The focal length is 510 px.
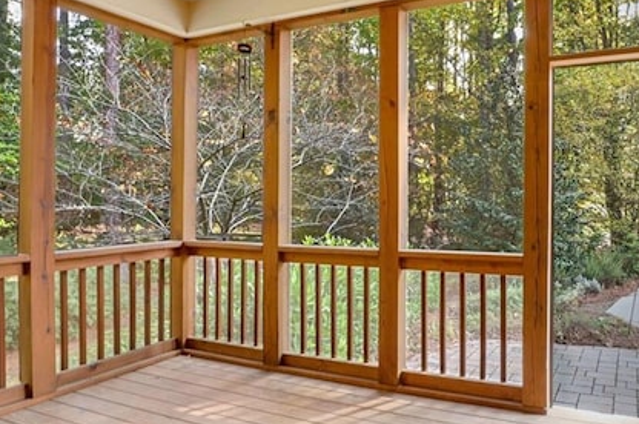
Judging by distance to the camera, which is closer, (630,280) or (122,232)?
(630,280)

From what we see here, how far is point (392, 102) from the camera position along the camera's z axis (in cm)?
318

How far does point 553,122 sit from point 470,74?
596 mm

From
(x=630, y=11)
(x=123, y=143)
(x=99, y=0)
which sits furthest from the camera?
(x=123, y=143)

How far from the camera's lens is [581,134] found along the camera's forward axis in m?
2.70

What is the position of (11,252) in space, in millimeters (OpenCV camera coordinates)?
(-1759, 237, 3207)

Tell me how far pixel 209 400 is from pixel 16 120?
6.48 feet

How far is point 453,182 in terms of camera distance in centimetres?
309

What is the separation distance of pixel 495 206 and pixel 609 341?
99 centimetres

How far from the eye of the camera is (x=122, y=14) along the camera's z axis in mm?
3643

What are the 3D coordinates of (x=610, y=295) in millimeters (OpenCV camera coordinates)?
(1615, 466, 2678)

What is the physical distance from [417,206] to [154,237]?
2.11 m

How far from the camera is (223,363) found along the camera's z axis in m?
3.89

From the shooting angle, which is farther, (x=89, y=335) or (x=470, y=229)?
(x=89, y=335)

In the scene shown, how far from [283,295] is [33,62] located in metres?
2.08

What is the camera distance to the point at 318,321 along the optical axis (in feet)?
11.9

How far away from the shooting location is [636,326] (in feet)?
8.58

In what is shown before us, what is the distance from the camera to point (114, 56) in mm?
3962

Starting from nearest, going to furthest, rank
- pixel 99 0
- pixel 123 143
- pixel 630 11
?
pixel 630 11, pixel 99 0, pixel 123 143

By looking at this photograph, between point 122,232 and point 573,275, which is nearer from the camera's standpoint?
point 573,275

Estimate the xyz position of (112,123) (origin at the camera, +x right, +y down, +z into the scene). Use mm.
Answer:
(-1475, -638, 3937)

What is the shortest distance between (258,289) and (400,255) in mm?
1235

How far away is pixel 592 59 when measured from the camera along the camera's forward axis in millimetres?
2584
